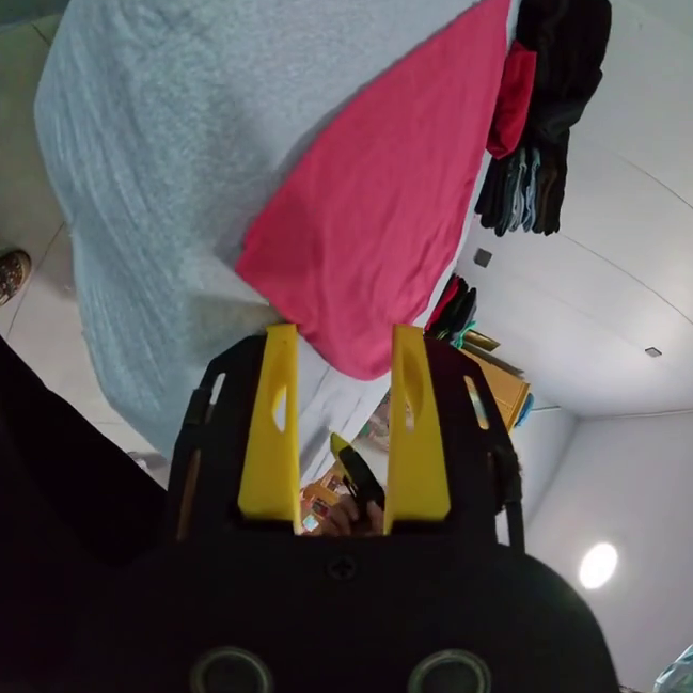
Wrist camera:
- farther item, the spot at pixel x=535, y=272 vs the spot at pixel x=550, y=364: the spot at pixel x=550, y=364
- farther item, the spot at pixel x=161, y=167 vs the spot at pixel x=178, y=384: the spot at pixel x=178, y=384
- lens-to-spot at pixel x=535, y=366 distance: 248.5 centimeters
- estimated depth of the spot at pixel x=130, y=373: 11.8 centimeters
- the spot at pixel x=265, y=76 z distance from camera: 6.1 centimeters
